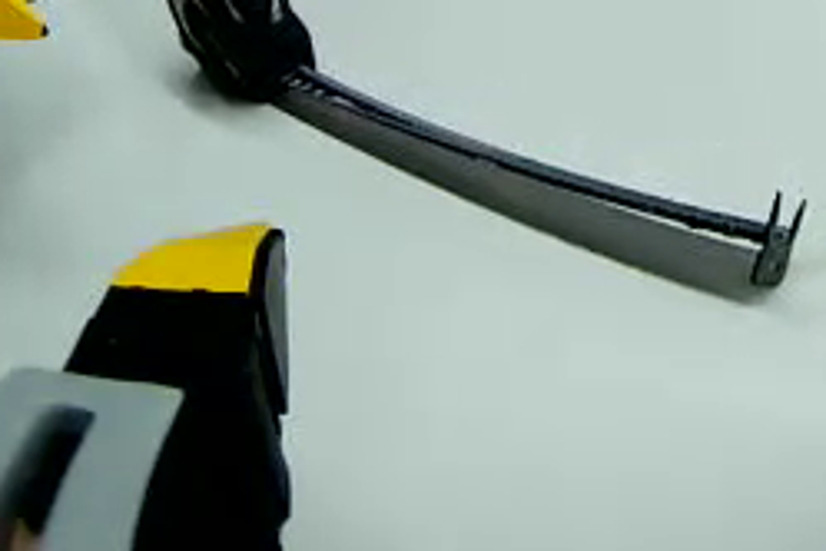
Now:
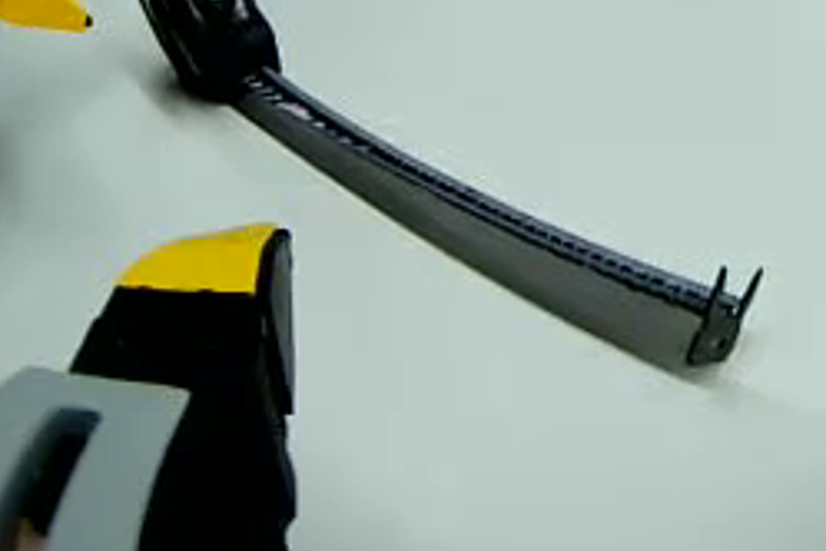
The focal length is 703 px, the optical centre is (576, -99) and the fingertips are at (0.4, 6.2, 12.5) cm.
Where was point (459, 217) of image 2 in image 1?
[517, 184]
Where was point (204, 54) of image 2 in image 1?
[242, 56]
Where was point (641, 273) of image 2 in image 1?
[694, 215]
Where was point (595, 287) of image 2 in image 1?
[652, 231]
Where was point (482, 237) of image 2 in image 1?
[540, 199]
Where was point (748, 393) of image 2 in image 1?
[803, 310]
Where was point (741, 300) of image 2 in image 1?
[790, 231]
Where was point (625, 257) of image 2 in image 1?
[676, 204]
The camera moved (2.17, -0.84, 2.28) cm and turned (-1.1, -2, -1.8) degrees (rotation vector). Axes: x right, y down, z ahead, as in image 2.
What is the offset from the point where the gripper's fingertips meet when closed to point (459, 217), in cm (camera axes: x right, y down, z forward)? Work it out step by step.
Match in image 1: (517, 184)
Lens distortion: too large to triangulate
Depth by eye ≈ 19.7 cm
Right of the camera ≈ -3.6 cm
Down from the camera ≈ 9.6 cm
From the fingertips = (right, down, depth) − fingertips = (-3.6, 9.6, 19.7) − (0.4, 6.2, 12.5) = (-4.0, 3.4, 7.2) cm
Between the fingers? no
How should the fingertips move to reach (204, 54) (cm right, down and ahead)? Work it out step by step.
Match in image 1: (242, 56)
Lens distortion: too large to triangulate
Depth by eye ≈ 28.7 cm
Right of the camera ≈ -17.2 cm
Down from the camera ≈ 7.1 cm
From the fingertips = (right, down, depth) − fingertips = (-17.2, 7.1, 28.7) − (0.4, 6.2, 12.5) = (-17.6, 0.9, 16.2) cm
Between the fingers? no
